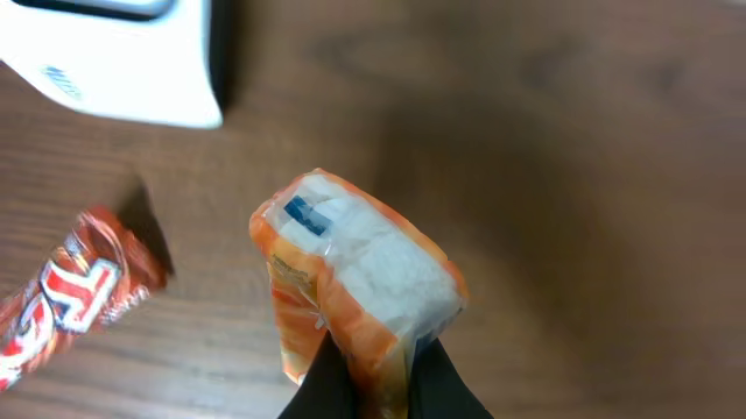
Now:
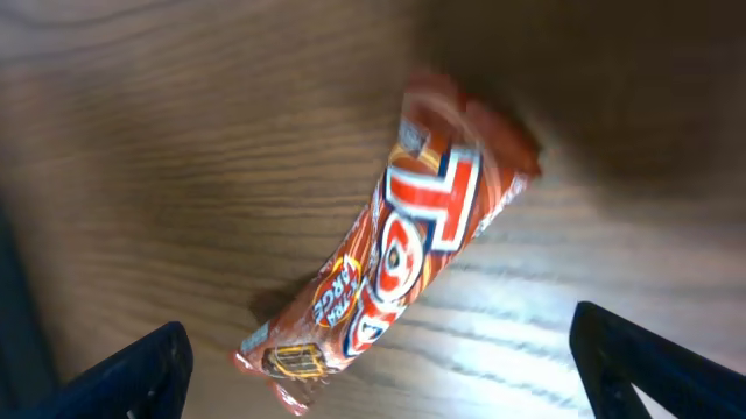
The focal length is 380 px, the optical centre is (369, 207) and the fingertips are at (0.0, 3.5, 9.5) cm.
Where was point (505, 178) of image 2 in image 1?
[133, 286]
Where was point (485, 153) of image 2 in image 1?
[126, 267]
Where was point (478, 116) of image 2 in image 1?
[129, 244]
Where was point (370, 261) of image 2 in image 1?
[8, 329]
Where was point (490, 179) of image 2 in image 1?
[121, 285]
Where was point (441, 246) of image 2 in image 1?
[69, 325]
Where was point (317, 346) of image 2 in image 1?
out of view
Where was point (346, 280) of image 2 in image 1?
out of view
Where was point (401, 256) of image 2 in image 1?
[32, 328]
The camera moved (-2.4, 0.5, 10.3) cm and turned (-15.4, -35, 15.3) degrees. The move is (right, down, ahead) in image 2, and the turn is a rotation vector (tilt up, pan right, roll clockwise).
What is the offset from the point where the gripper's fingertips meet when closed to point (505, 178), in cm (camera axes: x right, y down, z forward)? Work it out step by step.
Same point in image 1: (133, 286)
Lens distortion: small
With the camera's turn undone = (133, 286) rotated by (15.4, 35, -15.3) degrees = (402, 198)
Parallax in x = 402 - 505 = -103 px
Pixels from centre = 402 - 369 = 33 px
Depth = (focal length * move right - pixels from centre * move ahead) / parallax = (380 * (-2.4) - 33 * 10.3) / (-103) = (-912 - 339.9) / (-103) = -1251.9 / (-103) = 12.2 cm
Right of the camera = (x - centre x) * depth / focal length = (505 - 369) * 12.2 / 380 = 4.4 cm
Down from the camera = (y - centre y) * depth / focal length = (178 - 207) * 12.2 / 380 = -0.9 cm
Offset = (right, down, depth) - fingertips = (4.4, -0.9, 12.2) - (0.0, 3.5, 9.5) = (4.4, -4.4, 2.7) cm
Is that point where the fingertips would close? no
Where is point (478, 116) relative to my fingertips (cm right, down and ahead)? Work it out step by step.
Same point in image 1: (129, 244)
Lens distortion: small
With the camera's turn undone = (129, 244) rotated by (15.4, 35, -15.3) degrees = (388, 165)
Parallax in x = 388 - 478 = -90 px
Pixels from centre = 388 - 369 = 19 px
Depth = (focal length * move right - pixels from centre * move ahead) / parallax = (380 * (-2.4) - 19 * 10.3) / (-90) = (-912 - 195.7) / (-90) = -1107.7 / (-90) = 12.3 cm
Right of the camera = (x - centre x) * depth / focal length = (478 - 369) * 12.3 / 380 = 3.5 cm
Down from the camera = (y - centre y) * depth / focal length = (116 - 207) * 12.3 / 380 = -2.9 cm
Offset = (right, down, depth) - fingertips = (3.5, -2.9, 12.3) - (0.0, 3.5, 9.5) = (3.5, -6.4, 2.8) cm
Is that point where the fingertips would close? no
